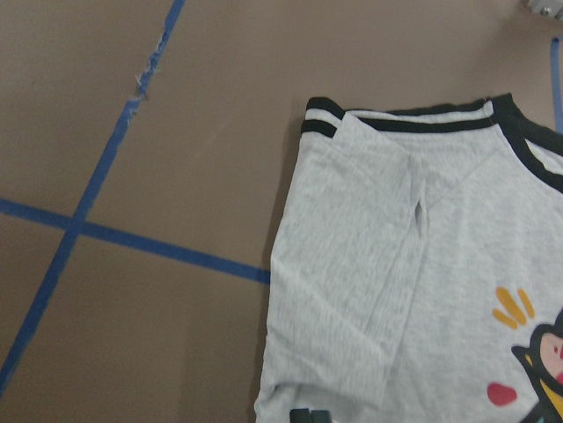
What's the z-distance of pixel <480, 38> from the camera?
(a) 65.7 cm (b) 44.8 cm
(b) 44.8 cm
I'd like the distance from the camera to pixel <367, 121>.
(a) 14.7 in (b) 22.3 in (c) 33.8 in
(a) 14.7 in
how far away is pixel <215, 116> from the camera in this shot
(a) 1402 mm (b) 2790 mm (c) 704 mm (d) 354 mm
(d) 354 mm
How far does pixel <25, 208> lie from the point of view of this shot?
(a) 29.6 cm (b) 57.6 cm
(a) 29.6 cm
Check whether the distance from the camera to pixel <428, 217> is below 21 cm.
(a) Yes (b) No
(b) No
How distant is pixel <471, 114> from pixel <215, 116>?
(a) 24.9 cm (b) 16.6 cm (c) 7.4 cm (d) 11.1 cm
(a) 24.9 cm
